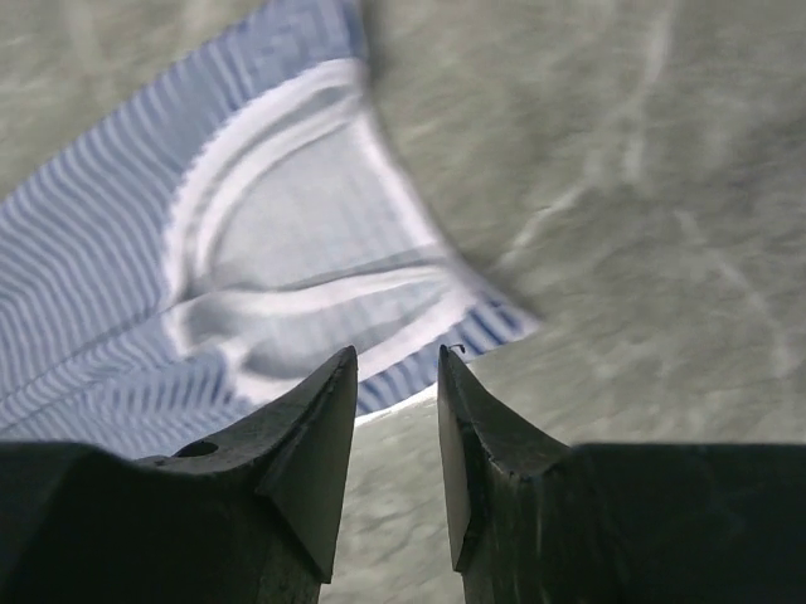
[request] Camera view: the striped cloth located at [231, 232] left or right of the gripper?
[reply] left
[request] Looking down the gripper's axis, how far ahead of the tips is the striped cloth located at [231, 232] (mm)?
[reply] 102
